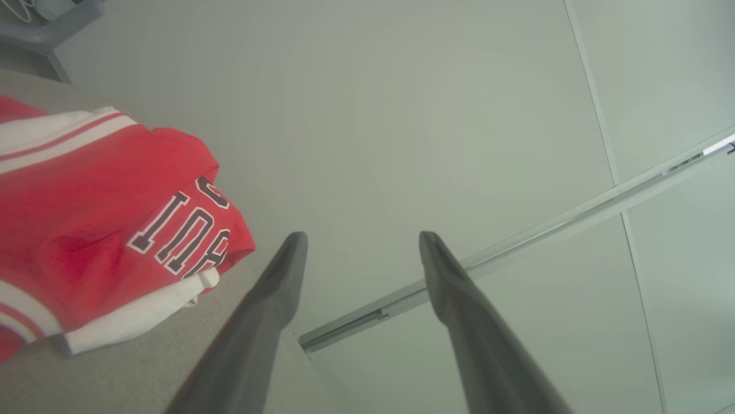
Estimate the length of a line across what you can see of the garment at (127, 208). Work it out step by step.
Real span ≈ 16.6 cm
Endpoints: (127, 116), (127, 339)
Span in pixels = 339 - 116 = 223 px
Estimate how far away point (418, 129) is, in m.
0.699
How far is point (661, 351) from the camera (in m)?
0.849
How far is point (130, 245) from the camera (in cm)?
18.1
